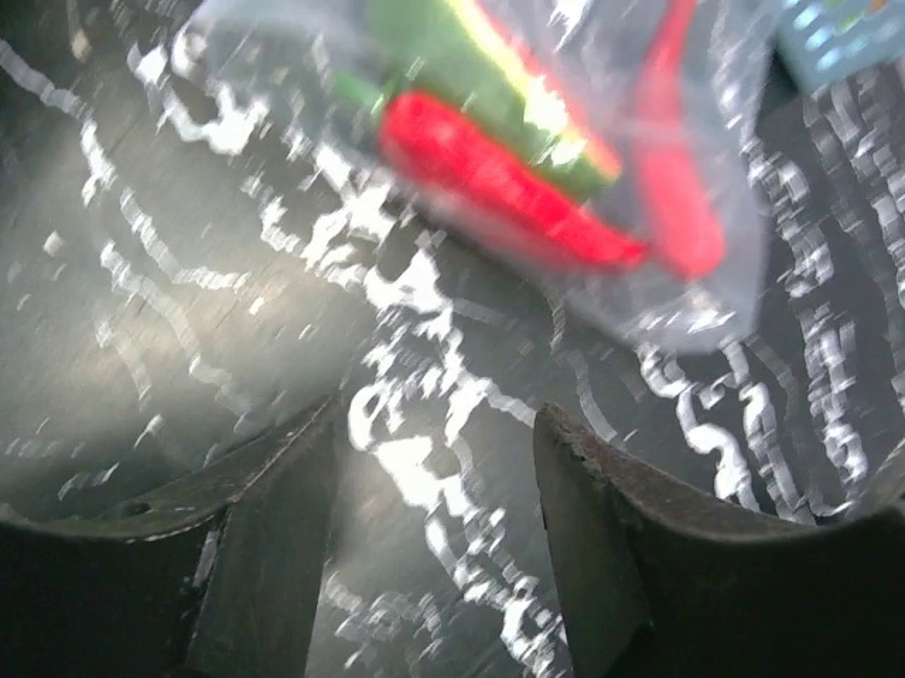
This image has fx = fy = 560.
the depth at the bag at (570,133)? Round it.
About 21 cm.
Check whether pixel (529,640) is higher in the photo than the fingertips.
No.
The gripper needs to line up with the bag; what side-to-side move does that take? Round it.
Right: 5 cm.
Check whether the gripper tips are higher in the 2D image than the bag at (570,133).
No.
